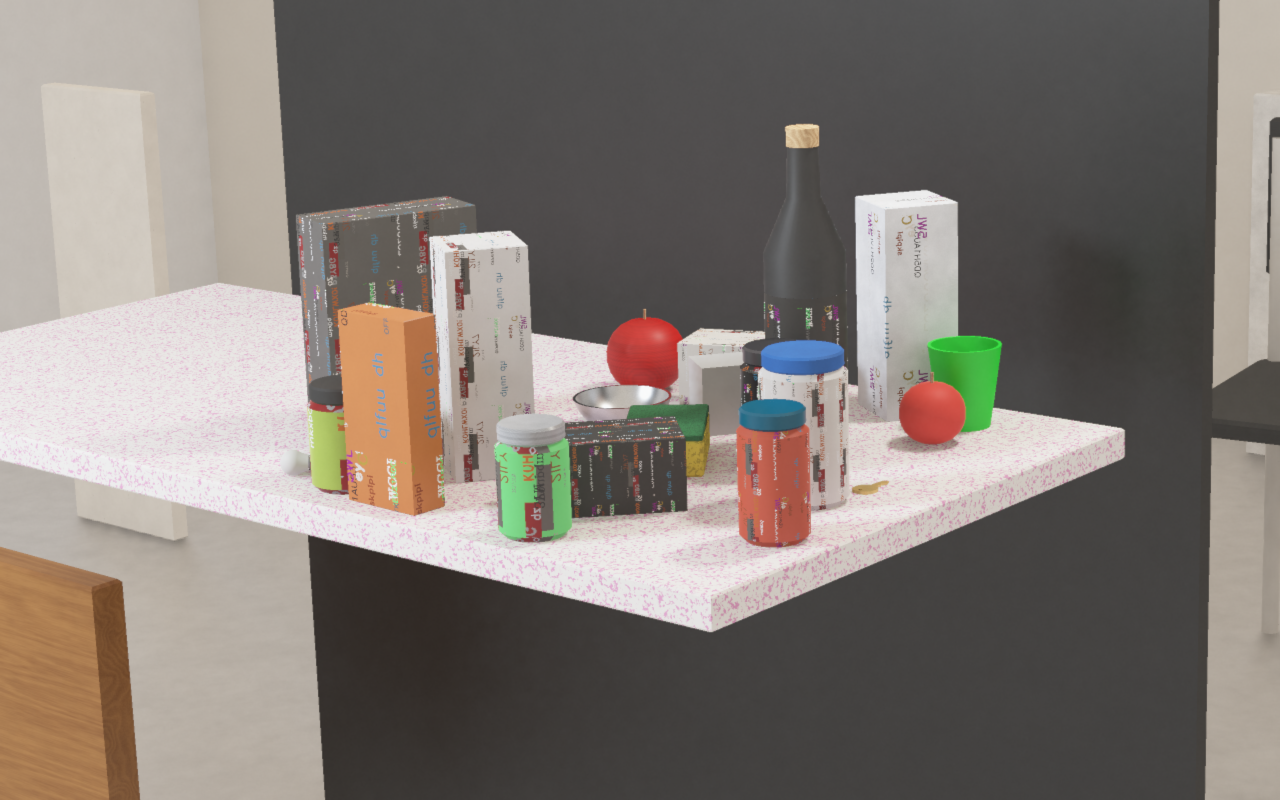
Guess how far the box at [902, 291] is from the lens. Measure in cm. Roughly is fine. Answer in a sentence.
In camera coordinates, the box at [902, 291] has a depth of 262 cm.

Find the depth of the bulb at [295, 462]. Measure in cm. Roughly is fine. Answer in a sentence.
The camera sees the bulb at [295, 462] at a depth of 252 cm.

Determine the distance from the box at [902, 291] to the bulb at [295, 462]. Measure in cm. Roughly is fine. Answer in a sentence.
The segment joining the box at [902, 291] and the bulb at [295, 462] has a length of 60 cm.

What's the range from the camera to the surface at [575, 411] in cm? Roughly is fine. Answer in a sentence.
The surface at [575, 411] sits 273 cm from the camera.

How far do you reckon the surface at [1167, 150] is from the surface at [362, 278] in cm? Roughly is fine. Reply in plain English.
Straight-line distance, the surface at [1167, 150] to the surface at [362, 278]: 78 cm.

What's the depth to the surface at [993, 381] in cm? Roughly is fine. Answer in a sentence.
Judging by eye, the surface at [993, 381] is 260 cm from the camera.

